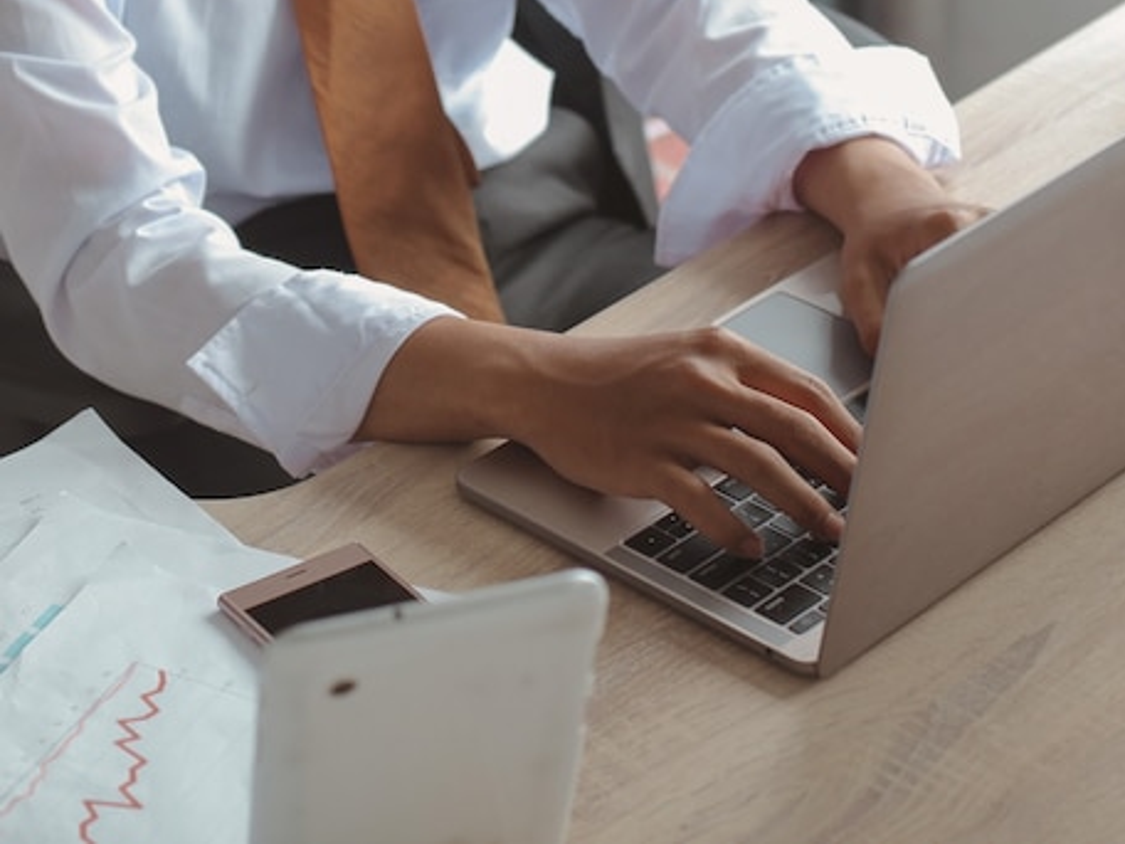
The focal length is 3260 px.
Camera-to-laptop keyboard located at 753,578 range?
Close to 4.3 feet.
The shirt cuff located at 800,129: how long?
It comes to about 0.5 feet.
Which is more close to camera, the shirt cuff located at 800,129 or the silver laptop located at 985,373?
Going with the silver laptop.
